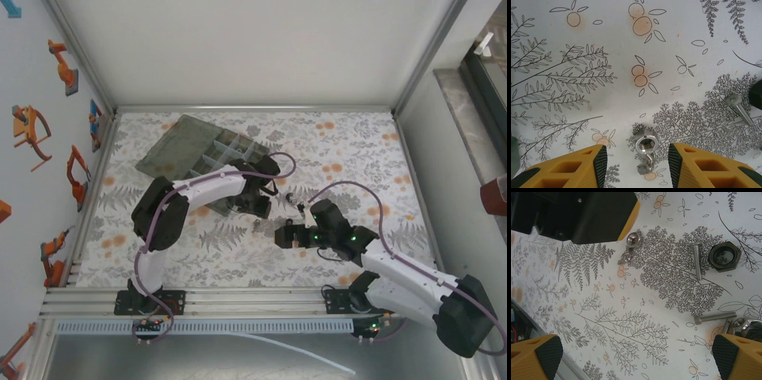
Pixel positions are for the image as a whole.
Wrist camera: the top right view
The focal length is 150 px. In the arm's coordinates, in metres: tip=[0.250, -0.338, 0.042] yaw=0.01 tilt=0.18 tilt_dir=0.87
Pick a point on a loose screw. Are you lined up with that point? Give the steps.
Loose screw: pixel (738, 106)
Where the gripper would land: (632, 124)
Offset right in the picture ≈ 0.083 m
Offset up in the picture ≈ 0.013 m
Picture right, in the arm's axes = (cos(yaw), sin(yaw)) = (cos(0.01), sin(0.01)) = (1.000, 0.010)
Picture up, in the arm's axes = (-sin(yaw), cos(yaw)) = (-0.010, 1.000)
Move = offset right × picture right + offset up × picture up = 0.083 × (1.000, 0.010) + 0.013 × (-0.010, 1.000) = (0.083, 0.014) m
Target = tip + move = (0.250, -0.338) + (0.083, 0.014) = (0.333, -0.324) m
Distance to move = √(0.083² + 0.014²) = 0.084 m
Lined up (within 0.02 m)? 0.084 ≥ 0.02, so no
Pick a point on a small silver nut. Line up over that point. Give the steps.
Small silver nut: pixel (646, 142)
Where the gripper would land: (632, 124)
Offset right in the picture ≈ 0.010 m
Offset up in the picture ≈ -0.014 m
Picture right, in the arm's axes = (cos(yaw), sin(yaw)) = (cos(0.01), sin(0.01)) = (1.000, 0.010)
Picture up, in the arm's axes = (-sin(yaw), cos(yaw)) = (-0.010, 1.000)
Move = offset right × picture right + offset up × picture up = 0.010 × (1.000, 0.010) + (-0.014) × (-0.010, 1.000) = (0.010, -0.014) m
Target = tip + move = (0.250, -0.338) + (0.010, -0.014) = (0.260, -0.352) m
Distance to move = √(0.010² + (-0.014)²) = 0.017 m
Lined up to begin with (within 0.02 m)? 0.017 < 0.02, so yes
